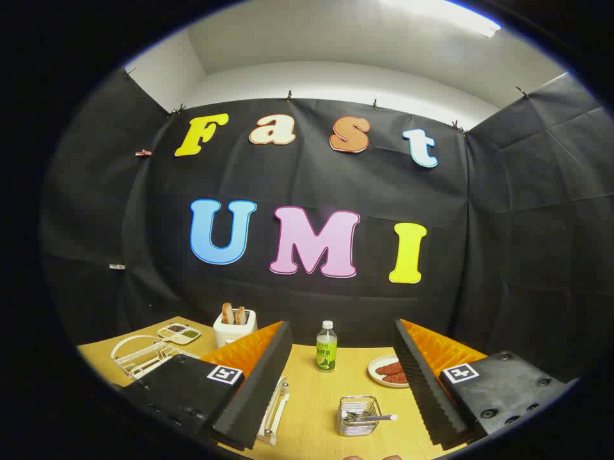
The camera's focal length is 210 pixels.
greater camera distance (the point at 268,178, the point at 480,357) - the point at 268,178
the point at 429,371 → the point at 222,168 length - 41 inches
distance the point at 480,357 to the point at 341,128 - 43 inches
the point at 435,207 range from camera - 33 inches
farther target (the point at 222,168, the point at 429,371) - the point at 222,168
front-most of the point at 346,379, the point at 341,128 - the point at 346,379
